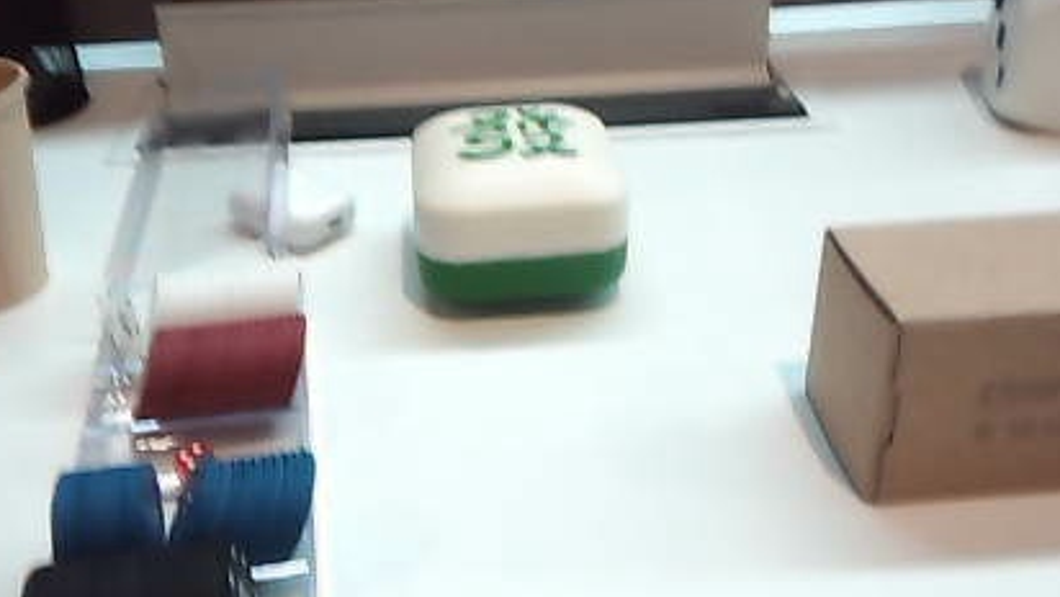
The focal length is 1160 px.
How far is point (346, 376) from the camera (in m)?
0.445
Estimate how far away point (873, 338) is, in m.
0.353
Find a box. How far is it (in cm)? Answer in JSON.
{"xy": [1017, 351], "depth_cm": 34.2}
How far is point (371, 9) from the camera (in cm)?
69.0
